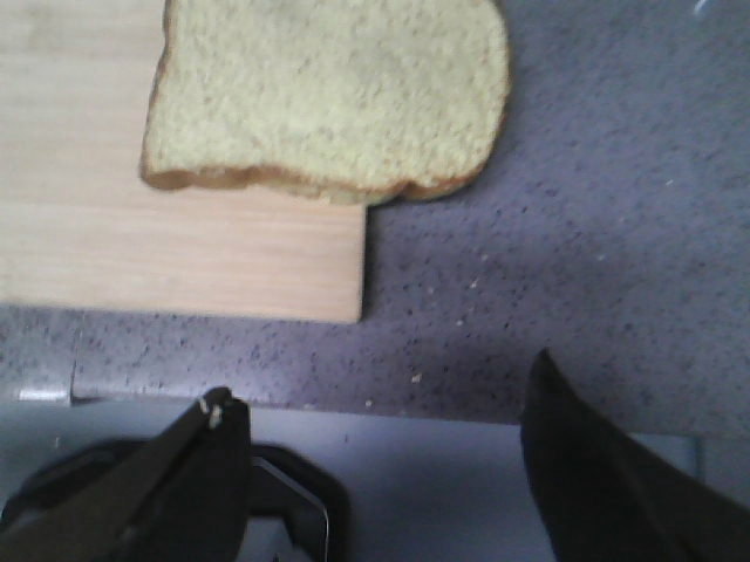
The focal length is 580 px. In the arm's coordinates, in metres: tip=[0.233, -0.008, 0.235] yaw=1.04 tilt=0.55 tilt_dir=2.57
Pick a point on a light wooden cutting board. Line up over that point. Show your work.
Light wooden cutting board: pixel (91, 239)
Going straight down, the gripper lands at: (378, 401)
Gap right in the image: about -0.114 m
Gap up in the image: about 0.068 m
Image right, in the arm's axes = (cos(yaw), sin(yaw)) = (cos(1.04), sin(1.04)) = (0.506, 0.862)
Image up, in the arm's axes = (-sin(yaw), cos(yaw)) = (-0.862, 0.506)
Move = gap right * image right + gap up * image up = -0.114 * (0.506, 0.862) + 0.068 * (-0.862, 0.506) = (-0.116, -0.064) m
Goal = tip + move = (0.233, -0.008) + (-0.116, -0.064) = (0.117, -0.072) m
Distance to move = sqrt((-0.116)^2 + (-0.064)^2) = 0.132 m
Already lined up (within 0.02 m)? 0.132 >= 0.02, so no
